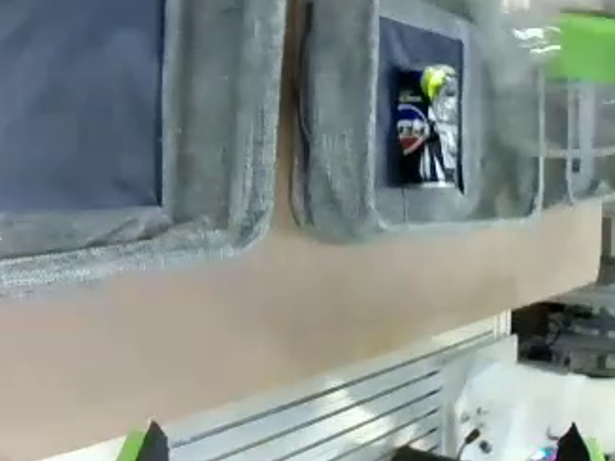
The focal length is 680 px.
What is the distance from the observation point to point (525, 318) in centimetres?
218.3

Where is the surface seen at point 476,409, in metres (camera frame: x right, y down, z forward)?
(0.253, 0.265, 0.982)

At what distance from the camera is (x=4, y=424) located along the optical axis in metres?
0.366

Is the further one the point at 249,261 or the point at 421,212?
the point at 421,212

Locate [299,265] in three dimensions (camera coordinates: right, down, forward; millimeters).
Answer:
(-7, 27, 543)

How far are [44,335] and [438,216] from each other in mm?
412

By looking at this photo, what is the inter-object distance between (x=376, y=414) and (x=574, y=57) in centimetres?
73.3

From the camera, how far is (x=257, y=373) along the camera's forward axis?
51.6 centimetres

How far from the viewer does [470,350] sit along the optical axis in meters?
1.029

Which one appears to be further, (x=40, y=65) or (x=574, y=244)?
(x=574, y=244)

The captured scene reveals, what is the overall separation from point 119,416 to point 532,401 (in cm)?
70.2

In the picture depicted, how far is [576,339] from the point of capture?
198.0 cm

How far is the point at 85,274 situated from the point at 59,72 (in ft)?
0.421

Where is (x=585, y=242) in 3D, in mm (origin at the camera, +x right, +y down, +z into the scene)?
(431, 15, 1006)

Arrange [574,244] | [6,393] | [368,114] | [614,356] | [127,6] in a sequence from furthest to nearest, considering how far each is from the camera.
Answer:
1. [614,356]
2. [574,244]
3. [368,114]
4. [127,6]
5. [6,393]

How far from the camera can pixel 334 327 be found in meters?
0.581

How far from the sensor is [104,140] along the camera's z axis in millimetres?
402

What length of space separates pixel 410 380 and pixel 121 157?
622 millimetres

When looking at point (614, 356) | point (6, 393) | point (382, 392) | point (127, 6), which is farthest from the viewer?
point (614, 356)

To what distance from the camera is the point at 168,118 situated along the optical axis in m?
0.435

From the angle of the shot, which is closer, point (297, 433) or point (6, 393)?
point (6, 393)

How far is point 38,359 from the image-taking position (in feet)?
1.255

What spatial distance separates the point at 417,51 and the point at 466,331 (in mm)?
517
